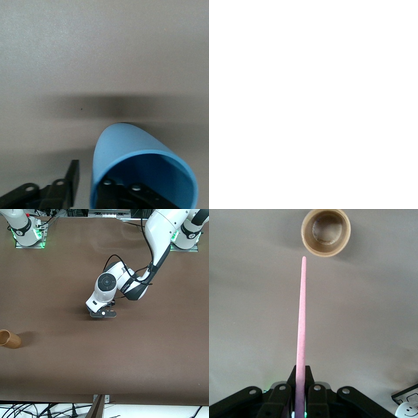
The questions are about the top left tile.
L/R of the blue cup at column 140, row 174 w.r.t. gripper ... right
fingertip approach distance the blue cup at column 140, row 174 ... 3.3 cm
